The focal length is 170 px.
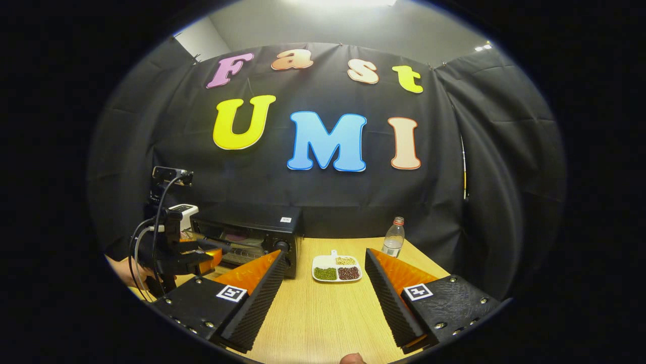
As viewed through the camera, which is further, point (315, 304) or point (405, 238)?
point (405, 238)

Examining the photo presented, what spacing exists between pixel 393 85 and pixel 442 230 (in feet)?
3.142

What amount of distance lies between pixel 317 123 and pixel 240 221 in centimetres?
52.9

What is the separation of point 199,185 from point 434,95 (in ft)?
4.790

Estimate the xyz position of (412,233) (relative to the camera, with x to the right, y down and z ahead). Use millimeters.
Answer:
(454, 280, 717)

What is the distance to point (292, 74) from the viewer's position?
636mm

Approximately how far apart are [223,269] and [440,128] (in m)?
1.200

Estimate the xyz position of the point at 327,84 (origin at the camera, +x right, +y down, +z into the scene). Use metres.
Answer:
(0.015, -0.564, 0.652)

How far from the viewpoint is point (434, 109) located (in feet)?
2.254

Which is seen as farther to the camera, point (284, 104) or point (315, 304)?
point (284, 104)

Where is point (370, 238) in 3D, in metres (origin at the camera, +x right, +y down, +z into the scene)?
(0.215, 0.280, 0.700)

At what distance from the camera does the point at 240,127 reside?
63.2cm

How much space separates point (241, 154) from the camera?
64.0cm

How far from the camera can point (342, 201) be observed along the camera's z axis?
682 millimetres

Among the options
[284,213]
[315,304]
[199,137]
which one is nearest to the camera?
[315,304]

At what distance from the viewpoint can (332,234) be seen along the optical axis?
689 millimetres

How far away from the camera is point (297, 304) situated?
28.3cm

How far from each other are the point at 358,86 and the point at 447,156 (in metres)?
0.634

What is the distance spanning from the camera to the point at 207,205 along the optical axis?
25.31 inches

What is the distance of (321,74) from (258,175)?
652mm

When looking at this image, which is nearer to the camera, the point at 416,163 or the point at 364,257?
the point at 364,257

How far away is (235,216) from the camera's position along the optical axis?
42.8 cm

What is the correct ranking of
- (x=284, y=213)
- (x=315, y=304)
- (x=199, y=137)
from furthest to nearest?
(x=199, y=137), (x=284, y=213), (x=315, y=304)
